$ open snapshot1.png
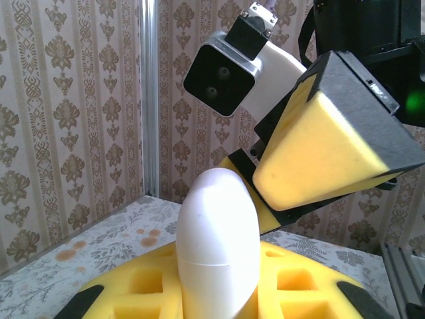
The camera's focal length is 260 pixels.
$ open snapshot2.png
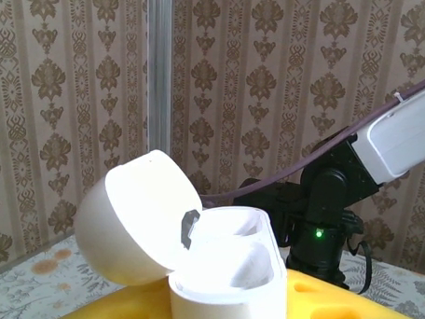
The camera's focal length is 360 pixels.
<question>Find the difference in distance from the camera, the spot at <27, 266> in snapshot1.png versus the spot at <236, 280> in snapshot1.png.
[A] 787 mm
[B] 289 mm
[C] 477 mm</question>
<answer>C</answer>
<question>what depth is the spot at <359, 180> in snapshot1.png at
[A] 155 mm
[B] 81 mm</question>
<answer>B</answer>
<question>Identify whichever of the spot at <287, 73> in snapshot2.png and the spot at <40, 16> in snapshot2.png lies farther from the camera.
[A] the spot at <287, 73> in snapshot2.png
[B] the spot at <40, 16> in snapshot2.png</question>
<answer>A</answer>
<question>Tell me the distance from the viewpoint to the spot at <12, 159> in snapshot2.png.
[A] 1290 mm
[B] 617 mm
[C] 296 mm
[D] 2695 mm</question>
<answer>B</answer>
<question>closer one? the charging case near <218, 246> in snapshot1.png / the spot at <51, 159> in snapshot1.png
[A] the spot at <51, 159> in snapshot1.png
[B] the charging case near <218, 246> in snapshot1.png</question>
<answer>B</answer>
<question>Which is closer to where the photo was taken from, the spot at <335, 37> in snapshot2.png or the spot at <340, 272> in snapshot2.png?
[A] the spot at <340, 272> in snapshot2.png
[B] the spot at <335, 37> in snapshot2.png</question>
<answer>A</answer>
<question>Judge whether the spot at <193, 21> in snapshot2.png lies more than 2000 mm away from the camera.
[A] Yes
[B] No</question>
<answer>B</answer>
